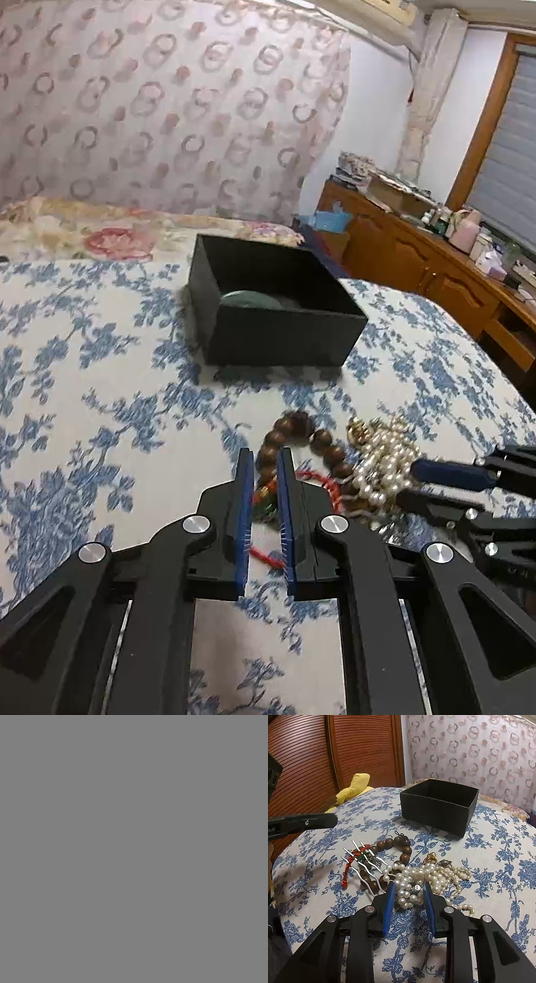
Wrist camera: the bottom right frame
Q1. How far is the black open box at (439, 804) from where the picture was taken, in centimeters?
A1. Around 18.5 cm.

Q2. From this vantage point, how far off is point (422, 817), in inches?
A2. Around 8.8 in.

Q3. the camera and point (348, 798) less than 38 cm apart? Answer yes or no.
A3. No.

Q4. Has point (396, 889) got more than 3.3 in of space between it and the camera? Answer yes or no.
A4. Yes.

